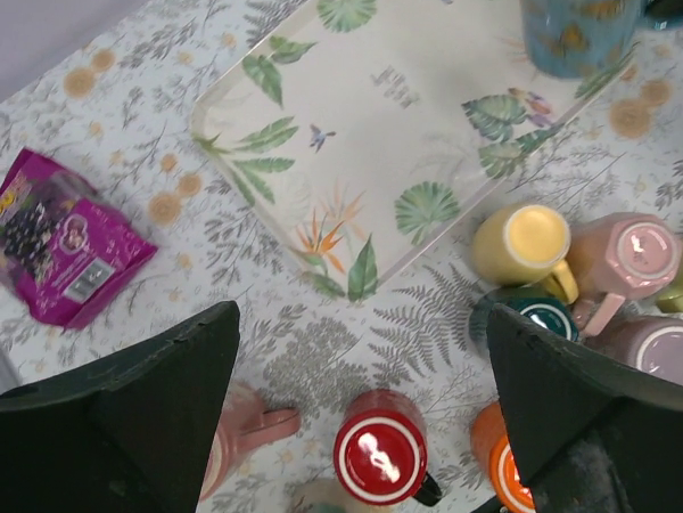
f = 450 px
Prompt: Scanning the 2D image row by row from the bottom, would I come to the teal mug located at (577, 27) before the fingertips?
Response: no

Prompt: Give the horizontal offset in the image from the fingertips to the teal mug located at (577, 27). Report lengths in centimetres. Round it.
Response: 14 centimetres right

